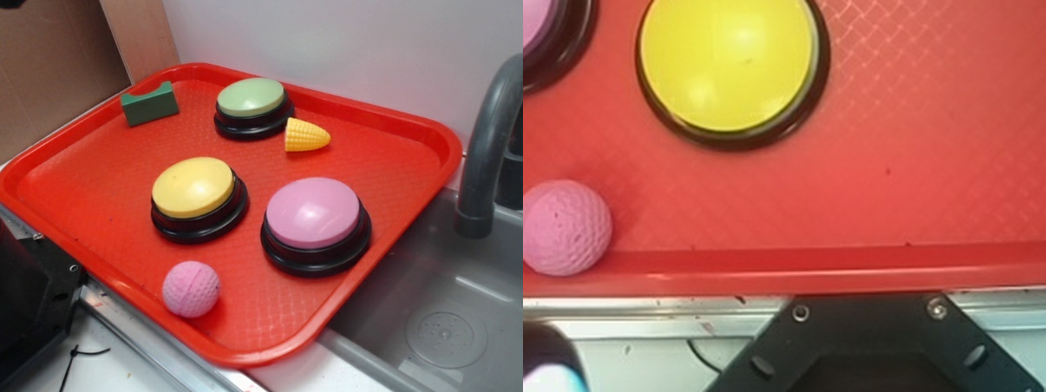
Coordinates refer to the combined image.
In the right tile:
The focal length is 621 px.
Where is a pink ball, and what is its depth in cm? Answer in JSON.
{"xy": [561, 227], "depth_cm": 24.9}
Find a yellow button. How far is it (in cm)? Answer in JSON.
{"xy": [729, 48], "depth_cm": 25.4}
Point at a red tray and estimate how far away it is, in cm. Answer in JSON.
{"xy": [1007, 186], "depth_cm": 29.4}
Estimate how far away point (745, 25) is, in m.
0.255
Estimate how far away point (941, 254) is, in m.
0.285
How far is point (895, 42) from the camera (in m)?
0.296
